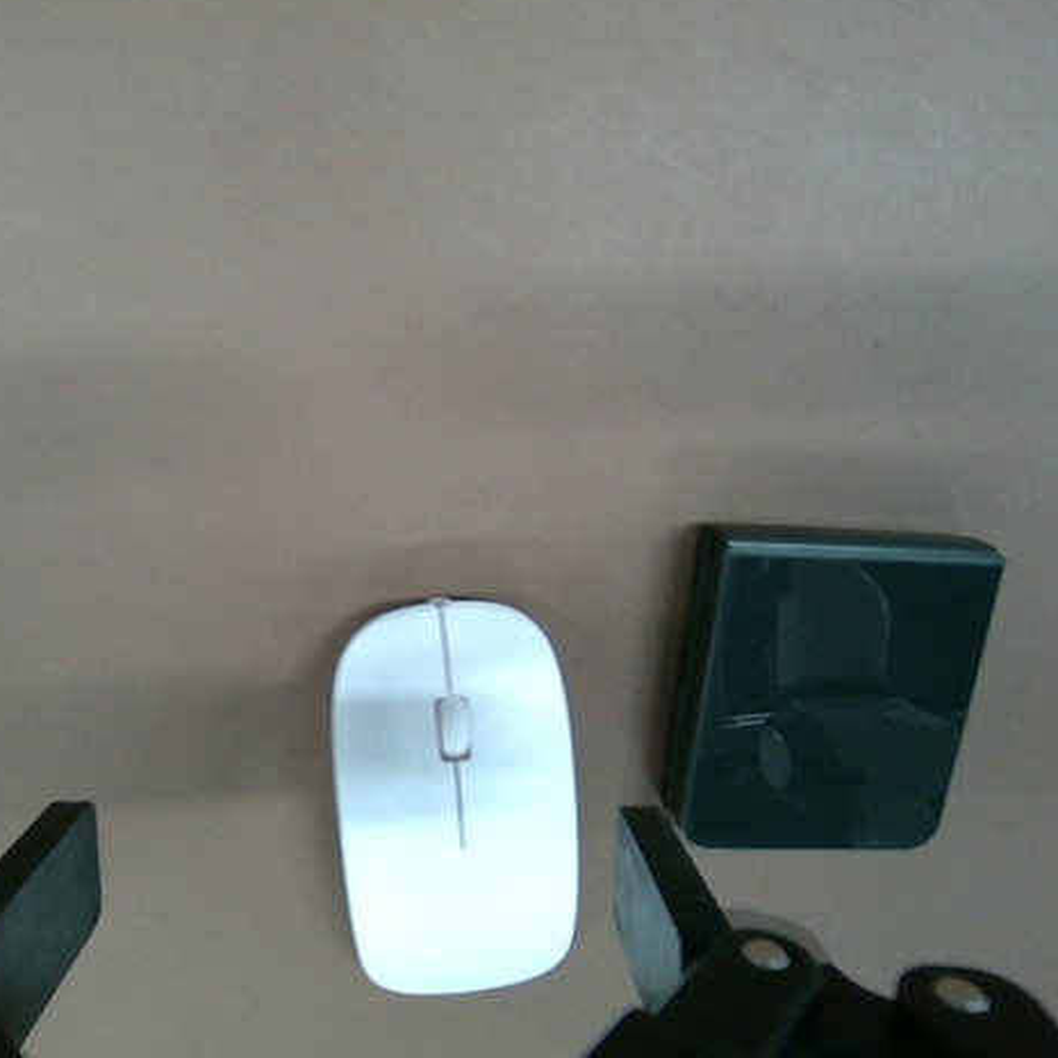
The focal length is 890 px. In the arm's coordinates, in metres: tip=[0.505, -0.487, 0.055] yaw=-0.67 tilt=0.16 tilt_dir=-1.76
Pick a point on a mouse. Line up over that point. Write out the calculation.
Mouse: pixel (453, 726)
Where the gripper would land: (354, 746)
Offset right in the picture ≈ 0.023 m
Offset up in the picture ≈ 0.005 m
Picture right, in the arm's axes = (cos(yaw), sin(yaw)) = (cos(-0.67), sin(-0.67)) = (0.784, -0.621)
Picture up, in the arm's axes = (-sin(yaw), cos(yaw)) = (0.621, 0.784)
Move = offset right × picture right + offset up × picture up = 0.023 × (0.784, -0.621) + 0.005 × (0.621, 0.784) = (0.021, -0.010) m
Target = tip + move = (0.505, -0.487) + (0.021, -0.010) = (0.526, -0.497) m
Distance to move = √(0.021² + (-0.010)²) = 0.023 m
Lined up before the move (within 0.02 m)? 0.023 ≥ 0.02, so no
